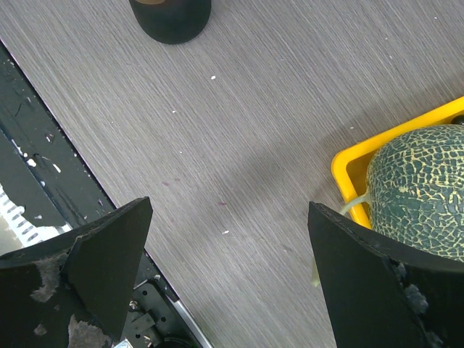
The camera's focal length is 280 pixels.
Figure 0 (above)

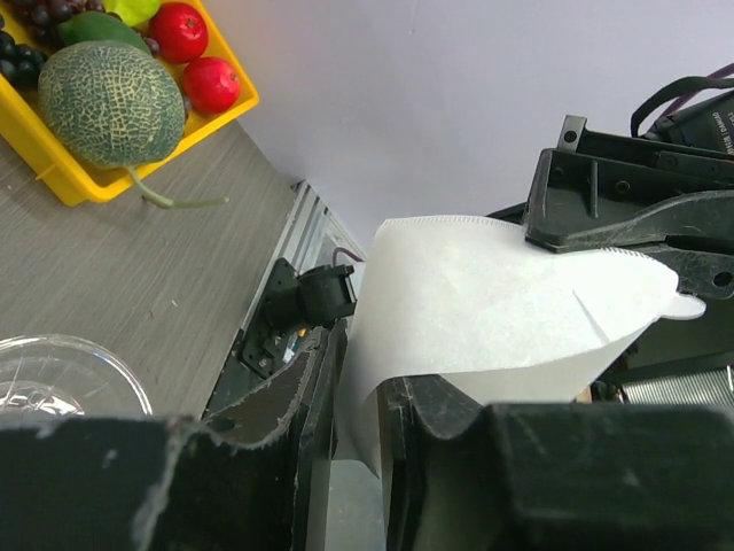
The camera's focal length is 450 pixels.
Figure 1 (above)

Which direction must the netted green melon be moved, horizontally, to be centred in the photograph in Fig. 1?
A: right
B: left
A: right
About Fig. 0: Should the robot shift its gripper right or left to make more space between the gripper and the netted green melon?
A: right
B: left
B: left
